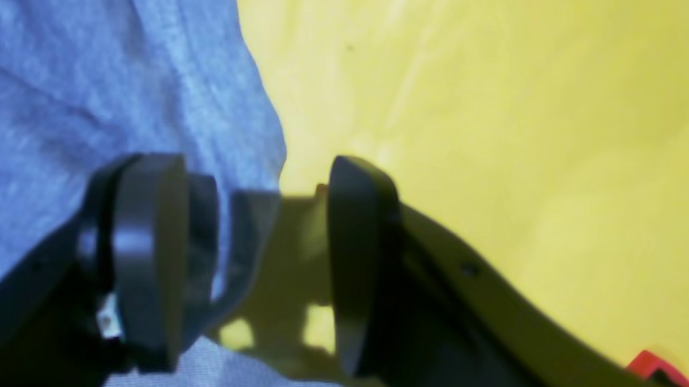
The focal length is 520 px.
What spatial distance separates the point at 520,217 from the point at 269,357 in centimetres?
11.2

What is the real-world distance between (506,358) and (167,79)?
143 mm

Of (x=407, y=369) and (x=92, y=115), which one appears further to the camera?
(x=92, y=115)

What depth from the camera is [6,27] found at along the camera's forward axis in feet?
0.506

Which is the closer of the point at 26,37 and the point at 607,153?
the point at 26,37

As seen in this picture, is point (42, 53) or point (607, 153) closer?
point (42, 53)

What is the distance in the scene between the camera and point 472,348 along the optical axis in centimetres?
7.3

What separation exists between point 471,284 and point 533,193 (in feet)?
0.476

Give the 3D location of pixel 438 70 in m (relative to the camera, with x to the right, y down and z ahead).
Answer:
(0.032, -0.043, 0.196)

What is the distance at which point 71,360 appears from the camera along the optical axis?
0.075m

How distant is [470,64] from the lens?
0.651 ft

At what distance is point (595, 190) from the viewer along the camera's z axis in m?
0.224

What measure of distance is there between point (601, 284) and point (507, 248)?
0.149 feet

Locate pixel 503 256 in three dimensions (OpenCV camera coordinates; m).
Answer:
(0.061, 0.025, 0.220)

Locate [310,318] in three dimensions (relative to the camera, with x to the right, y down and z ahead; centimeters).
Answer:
(-1.4, 4.9, 20.3)

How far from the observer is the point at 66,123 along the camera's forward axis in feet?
0.526

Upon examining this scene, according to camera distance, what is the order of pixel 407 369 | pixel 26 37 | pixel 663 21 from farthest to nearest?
pixel 663 21 → pixel 26 37 → pixel 407 369

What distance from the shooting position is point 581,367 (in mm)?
66

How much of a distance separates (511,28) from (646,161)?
7.9cm

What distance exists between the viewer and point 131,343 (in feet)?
0.288

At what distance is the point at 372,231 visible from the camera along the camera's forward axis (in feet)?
0.321

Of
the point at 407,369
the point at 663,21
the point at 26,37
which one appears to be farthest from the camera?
the point at 663,21

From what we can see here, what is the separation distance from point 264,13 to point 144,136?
5.8cm
